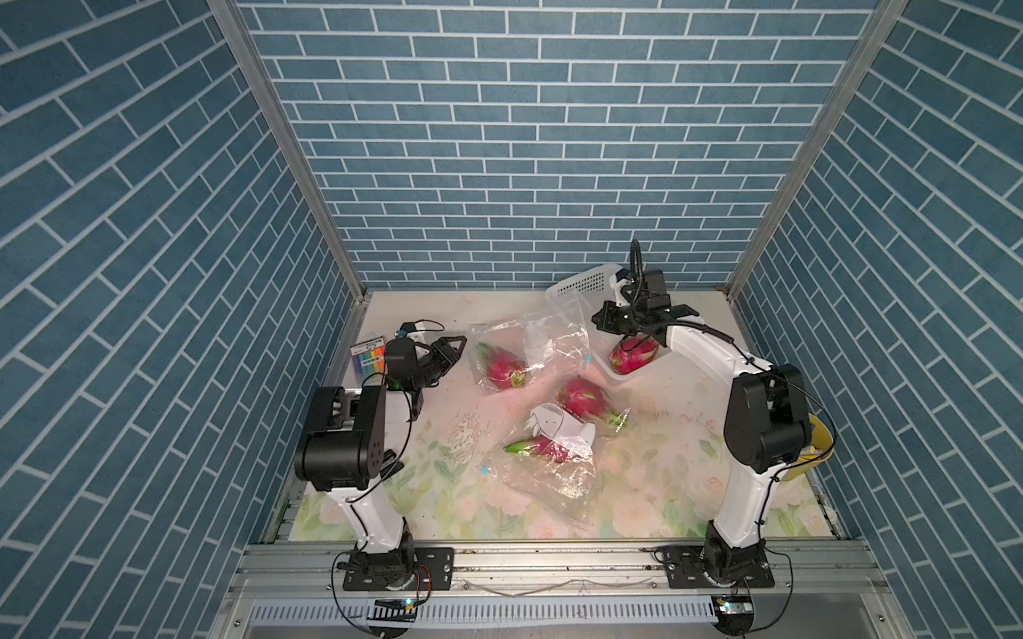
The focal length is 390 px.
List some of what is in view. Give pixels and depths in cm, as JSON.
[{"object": "aluminium front rail", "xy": [614, 592], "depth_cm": 73.2}]
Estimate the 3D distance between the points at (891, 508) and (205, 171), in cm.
136.3
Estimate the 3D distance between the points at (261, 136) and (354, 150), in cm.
18.1
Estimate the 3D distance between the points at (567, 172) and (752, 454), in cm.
73.4
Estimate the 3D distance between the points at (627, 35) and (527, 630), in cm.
111.2
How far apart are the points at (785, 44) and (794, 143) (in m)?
0.236
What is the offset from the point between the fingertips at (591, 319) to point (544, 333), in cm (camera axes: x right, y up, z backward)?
-11.2, -3.4, -7.3
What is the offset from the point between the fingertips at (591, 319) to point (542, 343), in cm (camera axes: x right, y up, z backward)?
-11.8, -6.1, -5.7
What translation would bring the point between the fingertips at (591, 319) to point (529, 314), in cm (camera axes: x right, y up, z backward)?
-15.1, 1.5, -6.1
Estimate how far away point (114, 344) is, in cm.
52.6
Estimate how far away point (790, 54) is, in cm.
78.2
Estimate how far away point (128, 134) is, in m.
0.547
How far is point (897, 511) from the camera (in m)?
0.715
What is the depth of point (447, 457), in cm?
89.5
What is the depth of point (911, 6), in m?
0.703
